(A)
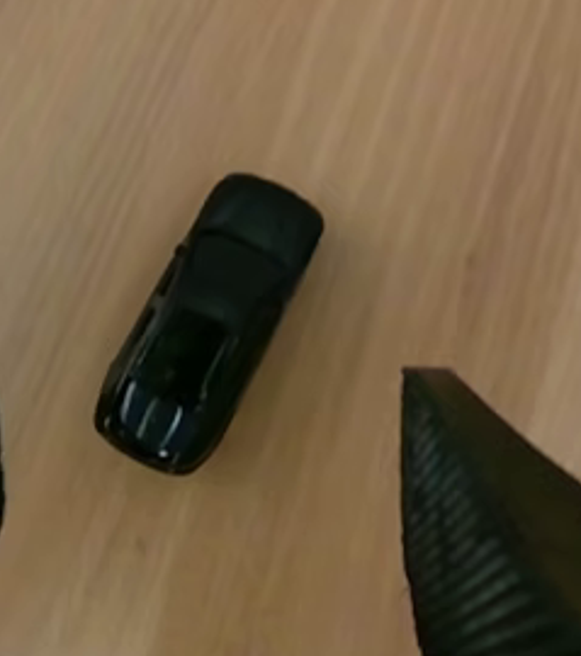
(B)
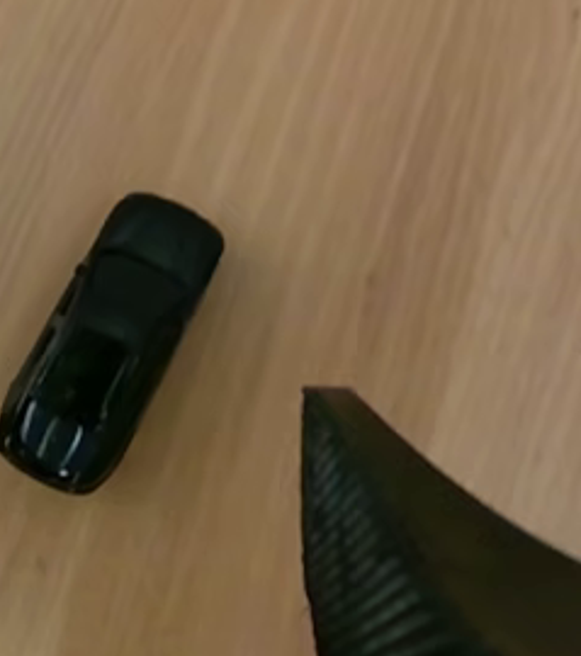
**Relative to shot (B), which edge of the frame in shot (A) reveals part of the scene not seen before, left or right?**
Left.

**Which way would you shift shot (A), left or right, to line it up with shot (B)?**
Left.

